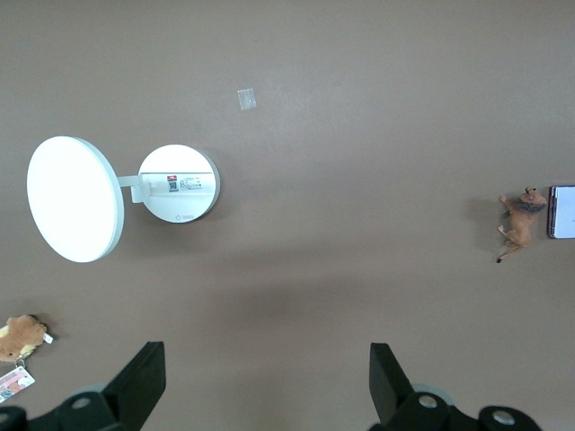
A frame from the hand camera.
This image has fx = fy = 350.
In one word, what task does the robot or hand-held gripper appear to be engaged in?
Grasping
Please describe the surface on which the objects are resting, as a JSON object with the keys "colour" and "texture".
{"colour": "greyish beige", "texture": "smooth"}
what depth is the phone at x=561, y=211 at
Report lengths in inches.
21.9 inches
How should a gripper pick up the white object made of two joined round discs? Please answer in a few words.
Gently, by the narrow connecting arm.
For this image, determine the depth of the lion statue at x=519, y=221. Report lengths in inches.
20.9 inches
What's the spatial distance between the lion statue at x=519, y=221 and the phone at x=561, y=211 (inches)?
3.4 inches
